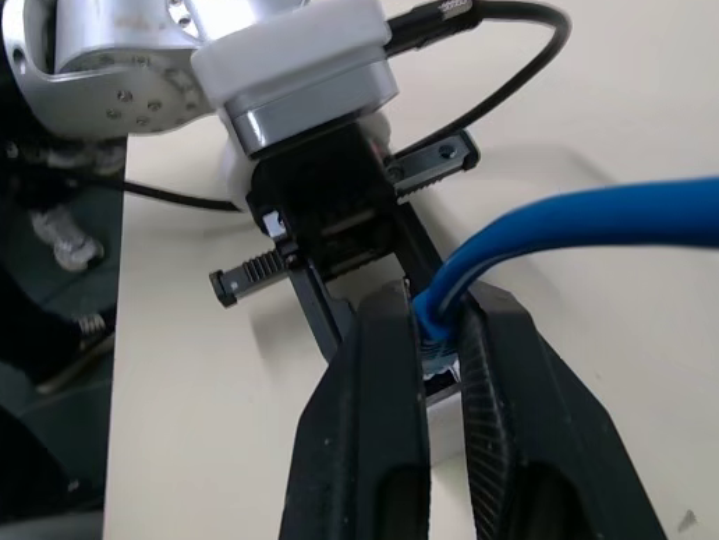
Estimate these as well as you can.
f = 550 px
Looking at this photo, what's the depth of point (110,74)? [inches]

8.0 in

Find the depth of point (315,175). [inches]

6.7 in

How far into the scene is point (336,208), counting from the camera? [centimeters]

17.1 cm

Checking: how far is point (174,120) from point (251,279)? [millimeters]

91 mm

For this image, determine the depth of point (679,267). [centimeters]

20.8 cm

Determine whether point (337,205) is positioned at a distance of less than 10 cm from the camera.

no

